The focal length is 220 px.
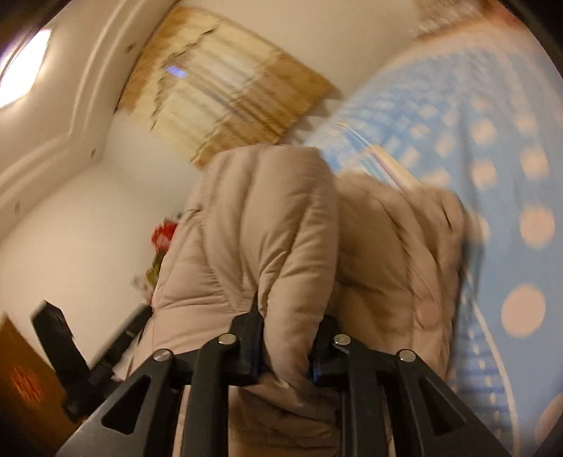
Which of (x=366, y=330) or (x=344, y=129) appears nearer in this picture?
(x=366, y=330)

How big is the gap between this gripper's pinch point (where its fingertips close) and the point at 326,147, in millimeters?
577

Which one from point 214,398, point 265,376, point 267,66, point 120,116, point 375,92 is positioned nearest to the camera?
point 214,398

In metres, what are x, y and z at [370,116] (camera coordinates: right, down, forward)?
(0.214, -0.306, 0.440)

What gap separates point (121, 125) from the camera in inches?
69.87

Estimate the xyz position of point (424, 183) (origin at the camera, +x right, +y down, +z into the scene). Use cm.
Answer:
(13.7, -5.5, 17.3)

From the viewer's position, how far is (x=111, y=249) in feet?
5.593

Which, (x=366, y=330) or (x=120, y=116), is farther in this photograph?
(x=120, y=116)

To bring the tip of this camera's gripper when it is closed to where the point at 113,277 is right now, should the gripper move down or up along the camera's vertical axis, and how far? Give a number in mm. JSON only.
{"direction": "down", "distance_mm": 329}

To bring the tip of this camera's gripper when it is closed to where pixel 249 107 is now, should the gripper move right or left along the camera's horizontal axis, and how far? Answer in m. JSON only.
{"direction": "left", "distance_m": 0.307}

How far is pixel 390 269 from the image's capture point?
0.386 feet

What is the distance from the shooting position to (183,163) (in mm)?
2058

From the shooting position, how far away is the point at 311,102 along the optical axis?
153.2 cm

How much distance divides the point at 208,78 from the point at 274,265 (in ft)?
6.962

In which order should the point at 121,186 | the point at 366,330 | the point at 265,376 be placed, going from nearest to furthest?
the point at 265,376
the point at 366,330
the point at 121,186

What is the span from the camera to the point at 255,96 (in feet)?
5.080

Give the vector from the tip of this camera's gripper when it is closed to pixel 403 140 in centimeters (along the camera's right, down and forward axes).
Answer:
(16.9, -17.8, 12.1)

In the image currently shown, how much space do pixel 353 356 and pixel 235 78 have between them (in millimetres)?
2053

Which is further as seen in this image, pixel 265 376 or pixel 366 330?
pixel 366 330

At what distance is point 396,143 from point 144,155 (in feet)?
8.738

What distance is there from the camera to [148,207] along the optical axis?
230.4 centimetres

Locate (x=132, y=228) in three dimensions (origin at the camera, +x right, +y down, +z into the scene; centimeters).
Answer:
(-172.5, -12.9, 201.7)

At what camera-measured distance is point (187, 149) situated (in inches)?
75.49

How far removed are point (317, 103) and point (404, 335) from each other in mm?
1933

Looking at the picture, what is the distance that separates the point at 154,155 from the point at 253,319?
262.1cm

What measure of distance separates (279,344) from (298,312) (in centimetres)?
1.4

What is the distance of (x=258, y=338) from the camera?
75 millimetres
